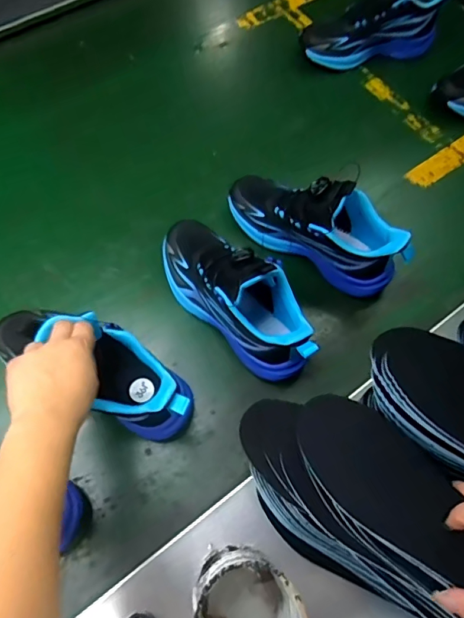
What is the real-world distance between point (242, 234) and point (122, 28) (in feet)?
1.64

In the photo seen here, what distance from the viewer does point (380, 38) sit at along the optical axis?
768 millimetres

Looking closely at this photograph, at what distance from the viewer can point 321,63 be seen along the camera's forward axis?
0.76 meters

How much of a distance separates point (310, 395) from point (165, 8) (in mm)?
764

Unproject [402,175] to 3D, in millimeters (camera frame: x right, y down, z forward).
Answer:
(260, -203, 701)

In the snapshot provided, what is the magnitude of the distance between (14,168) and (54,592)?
600 millimetres

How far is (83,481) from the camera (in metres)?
0.49

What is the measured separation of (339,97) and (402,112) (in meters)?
0.11

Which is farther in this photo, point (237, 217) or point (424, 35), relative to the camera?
point (424, 35)

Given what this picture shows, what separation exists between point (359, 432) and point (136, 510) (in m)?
0.26

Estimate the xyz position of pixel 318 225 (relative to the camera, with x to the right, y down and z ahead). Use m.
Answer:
(0.098, -0.095, 0.523)

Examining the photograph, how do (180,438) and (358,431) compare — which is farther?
(180,438)

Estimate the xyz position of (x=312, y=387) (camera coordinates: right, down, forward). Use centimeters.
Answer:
(9.9, 9.7, 56.8)

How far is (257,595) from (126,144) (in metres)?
0.60

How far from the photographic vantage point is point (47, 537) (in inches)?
10.73

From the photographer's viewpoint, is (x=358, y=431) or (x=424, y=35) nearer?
(x=358, y=431)

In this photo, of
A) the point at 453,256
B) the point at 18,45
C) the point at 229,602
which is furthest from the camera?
the point at 18,45

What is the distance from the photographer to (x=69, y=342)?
15.32 inches

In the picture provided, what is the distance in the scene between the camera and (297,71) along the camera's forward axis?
0.76 meters

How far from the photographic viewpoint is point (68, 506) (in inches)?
17.75

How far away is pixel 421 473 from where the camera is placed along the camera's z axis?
35.8 cm

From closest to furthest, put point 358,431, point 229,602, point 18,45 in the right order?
point 358,431 → point 229,602 → point 18,45

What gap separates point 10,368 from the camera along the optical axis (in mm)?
379
